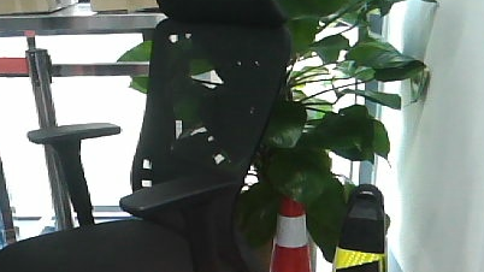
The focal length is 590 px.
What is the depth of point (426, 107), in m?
1.61
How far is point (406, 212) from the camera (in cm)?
181.7
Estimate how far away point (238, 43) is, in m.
1.27
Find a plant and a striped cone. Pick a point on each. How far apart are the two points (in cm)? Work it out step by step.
Plant: pixel (320, 123), depth ≈ 153.6 cm
Striped cone: pixel (290, 259), depth ≈ 159.5 cm
Offset across the image ≈ 36.4 cm
Depth offset = 159.5 − 153.6 = 5.9 cm
Total distance = √(offset across the image² + depth offset²) = √(36.4² + 5.9²) = 36.9 cm
